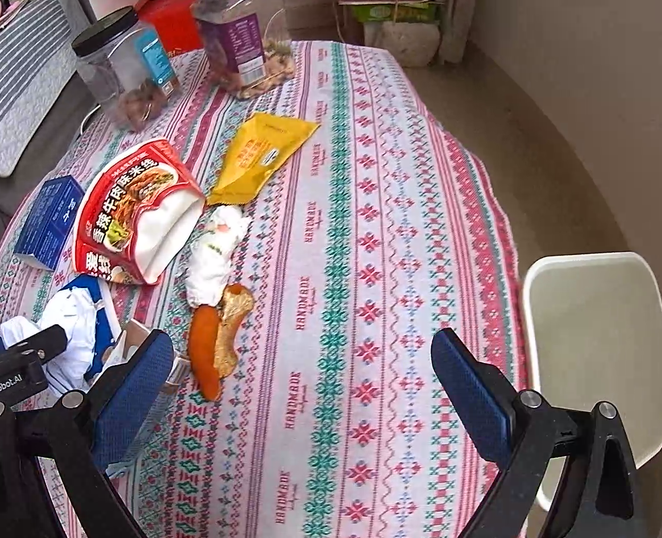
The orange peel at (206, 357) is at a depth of 0.203 meters.
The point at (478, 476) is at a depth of 0.170 meters.
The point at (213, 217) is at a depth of 0.244 meters.
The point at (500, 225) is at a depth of 0.260 meters.
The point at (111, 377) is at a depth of 0.071 meters.
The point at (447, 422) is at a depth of 0.192 meters.
